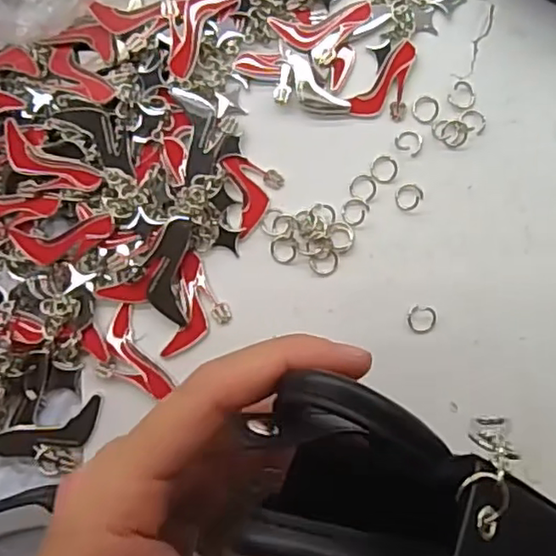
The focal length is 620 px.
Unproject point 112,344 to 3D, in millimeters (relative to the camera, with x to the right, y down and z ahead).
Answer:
(-68, 27, 292)

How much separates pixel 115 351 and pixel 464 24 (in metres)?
0.22

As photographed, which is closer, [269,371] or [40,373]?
[269,371]

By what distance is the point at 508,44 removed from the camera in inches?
10.57

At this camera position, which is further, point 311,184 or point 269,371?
point 311,184

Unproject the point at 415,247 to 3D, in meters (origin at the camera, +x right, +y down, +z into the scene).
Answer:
(0.063, -0.014, 0.272)

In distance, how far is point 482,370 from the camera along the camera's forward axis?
264 mm

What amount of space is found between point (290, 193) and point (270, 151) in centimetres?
2.2

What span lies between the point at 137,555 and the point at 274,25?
0.22 metres

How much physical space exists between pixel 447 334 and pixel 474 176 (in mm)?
73

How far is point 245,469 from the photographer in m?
0.15

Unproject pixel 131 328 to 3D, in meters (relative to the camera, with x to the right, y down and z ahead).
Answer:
(-0.061, 0.021, 0.293)

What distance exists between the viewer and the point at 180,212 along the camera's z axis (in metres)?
0.28

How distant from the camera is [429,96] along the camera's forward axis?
0.27 meters

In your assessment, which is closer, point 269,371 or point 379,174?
point 269,371

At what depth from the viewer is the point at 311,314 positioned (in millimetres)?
280

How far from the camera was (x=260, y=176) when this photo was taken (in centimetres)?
28.6

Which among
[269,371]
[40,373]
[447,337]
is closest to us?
[269,371]

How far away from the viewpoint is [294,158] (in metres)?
0.28

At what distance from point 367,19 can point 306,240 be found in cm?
10.7

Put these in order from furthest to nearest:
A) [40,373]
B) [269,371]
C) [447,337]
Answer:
[40,373], [447,337], [269,371]

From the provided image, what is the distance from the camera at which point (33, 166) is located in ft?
0.97

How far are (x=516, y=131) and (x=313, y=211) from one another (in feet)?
0.33
